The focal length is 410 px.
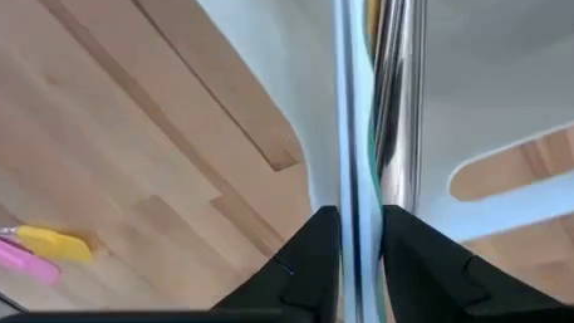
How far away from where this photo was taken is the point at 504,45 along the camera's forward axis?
6.26 inches

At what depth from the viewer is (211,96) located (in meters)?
0.217

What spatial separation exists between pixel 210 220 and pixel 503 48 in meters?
0.204

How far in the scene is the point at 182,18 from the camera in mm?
193

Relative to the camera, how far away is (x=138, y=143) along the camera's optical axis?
0.827ft

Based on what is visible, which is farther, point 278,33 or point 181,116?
point 181,116

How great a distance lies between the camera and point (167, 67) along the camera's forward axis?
212mm

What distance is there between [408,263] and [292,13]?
0.421 feet

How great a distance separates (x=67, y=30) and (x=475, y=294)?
0.225m

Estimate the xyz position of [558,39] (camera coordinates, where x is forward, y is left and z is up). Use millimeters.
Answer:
(151, -108, 49)

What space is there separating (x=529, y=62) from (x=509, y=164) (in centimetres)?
5.5

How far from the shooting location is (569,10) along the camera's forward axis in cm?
14.4

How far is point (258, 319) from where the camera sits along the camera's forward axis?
0.036m

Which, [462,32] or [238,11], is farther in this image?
[238,11]

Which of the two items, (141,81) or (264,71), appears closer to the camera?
(264,71)

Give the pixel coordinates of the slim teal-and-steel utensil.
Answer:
(371, 122)

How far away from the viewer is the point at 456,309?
2.29 inches

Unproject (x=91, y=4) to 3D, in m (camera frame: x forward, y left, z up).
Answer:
(0.201, 0.092, 0.074)
